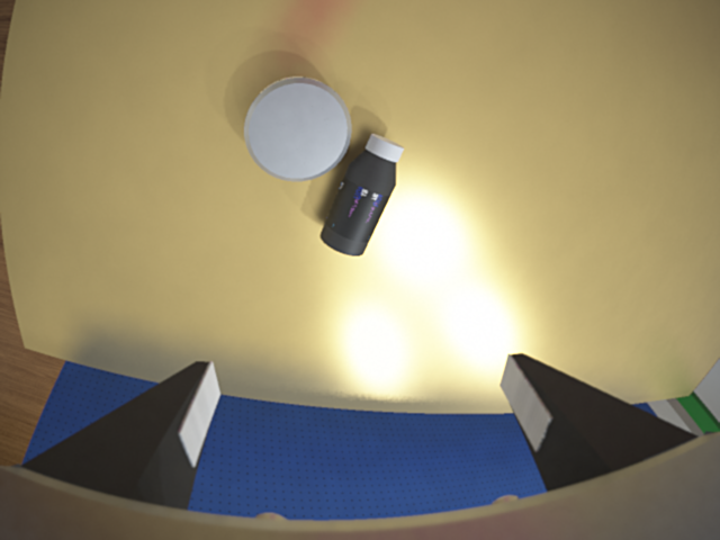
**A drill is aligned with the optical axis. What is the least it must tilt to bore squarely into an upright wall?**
approx. 56 degrees

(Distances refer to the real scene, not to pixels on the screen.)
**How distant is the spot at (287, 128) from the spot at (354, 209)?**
approx. 8.7 cm

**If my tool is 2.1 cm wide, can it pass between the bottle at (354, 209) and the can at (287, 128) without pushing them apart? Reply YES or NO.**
NO

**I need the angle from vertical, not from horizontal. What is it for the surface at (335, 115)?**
approx. 90 degrees

